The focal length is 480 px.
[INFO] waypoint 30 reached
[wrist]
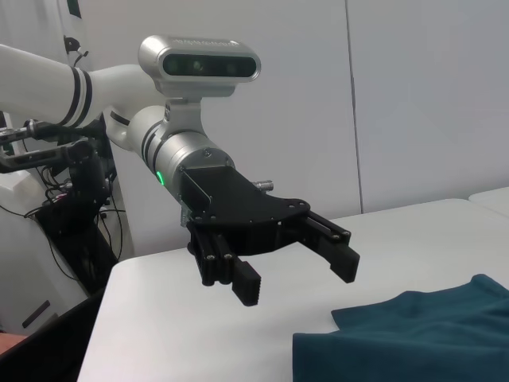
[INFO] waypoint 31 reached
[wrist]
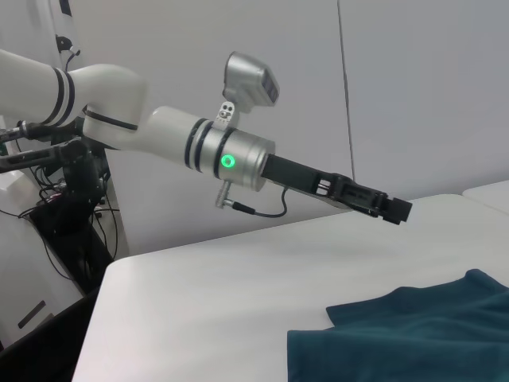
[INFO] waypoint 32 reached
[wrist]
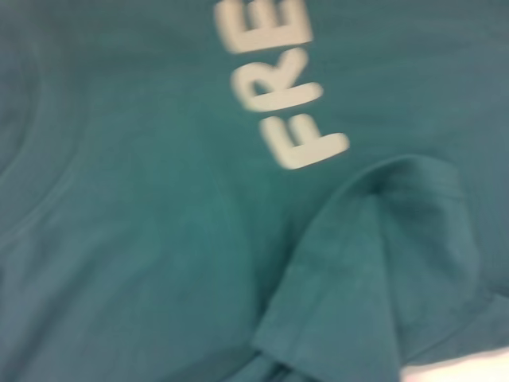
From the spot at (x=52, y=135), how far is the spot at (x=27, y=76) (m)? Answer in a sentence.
Going straight from the spot at (x=52, y=135) to the spot at (x=27, y=76) covers 0.034 m.
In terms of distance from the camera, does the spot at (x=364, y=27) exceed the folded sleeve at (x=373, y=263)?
yes
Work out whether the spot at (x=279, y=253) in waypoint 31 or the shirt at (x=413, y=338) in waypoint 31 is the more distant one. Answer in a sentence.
Depth comparison of the spot at (x=279, y=253) in waypoint 31 and the shirt at (x=413, y=338) in waypoint 31: the farther is the spot at (x=279, y=253) in waypoint 31.
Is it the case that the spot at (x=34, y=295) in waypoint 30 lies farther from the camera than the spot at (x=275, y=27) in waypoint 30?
yes
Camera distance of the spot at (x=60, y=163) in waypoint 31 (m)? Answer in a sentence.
Measured from the camera, the spot at (x=60, y=163) in waypoint 31 is 1.425 m away.
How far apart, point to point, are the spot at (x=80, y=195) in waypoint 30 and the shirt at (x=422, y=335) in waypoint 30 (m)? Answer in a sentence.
The estimated distance from the shirt at (x=422, y=335) in waypoint 30 to the spot at (x=80, y=195) in waypoint 30 is 1.249 m.
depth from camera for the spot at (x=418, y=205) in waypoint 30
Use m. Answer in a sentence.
From the look of it, the spot at (x=418, y=205) in waypoint 30 is 0.824 m from the camera.
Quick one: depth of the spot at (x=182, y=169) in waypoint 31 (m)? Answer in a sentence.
The spot at (x=182, y=169) in waypoint 31 has a depth from the camera of 0.800 m.
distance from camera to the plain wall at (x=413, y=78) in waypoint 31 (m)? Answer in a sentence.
The plain wall at (x=413, y=78) in waypoint 31 is at a depth of 0.823 m.
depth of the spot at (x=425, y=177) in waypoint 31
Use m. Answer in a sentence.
In camera coordinates, the spot at (x=425, y=177) in waypoint 31 has a depth of 0.877 m.
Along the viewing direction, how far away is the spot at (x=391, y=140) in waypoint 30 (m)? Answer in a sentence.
The distance between the lens and the spot at (x=391, y=140) in waypoint 30 is 0.845 m.
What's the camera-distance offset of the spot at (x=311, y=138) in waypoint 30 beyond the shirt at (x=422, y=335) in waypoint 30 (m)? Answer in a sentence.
The range offset of the spot at (x=311, y=138) in waypoint 30 beyond the shirt at (x=422, y=335) in waypoint 30 is 0.377 m.
